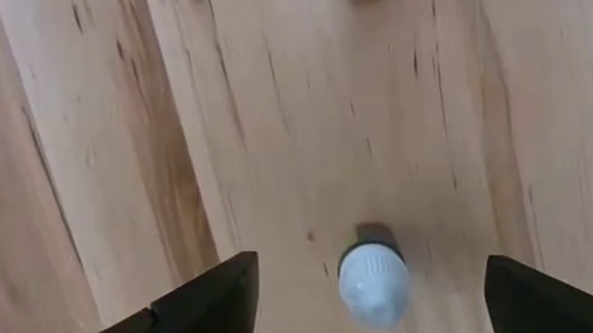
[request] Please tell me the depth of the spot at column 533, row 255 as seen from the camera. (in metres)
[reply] Somewhere near 0.132 metres.
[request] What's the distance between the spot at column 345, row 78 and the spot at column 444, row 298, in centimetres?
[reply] 7.6 centimetres or so.
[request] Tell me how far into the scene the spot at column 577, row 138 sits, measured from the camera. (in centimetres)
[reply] Roughly 12.8 centimetres from the viewpoint.
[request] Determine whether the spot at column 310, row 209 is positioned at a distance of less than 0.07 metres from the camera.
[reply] No
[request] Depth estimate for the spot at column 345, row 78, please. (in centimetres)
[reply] 13.4 centimetres.
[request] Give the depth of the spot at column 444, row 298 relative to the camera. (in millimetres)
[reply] 136 millimetres, roughly.
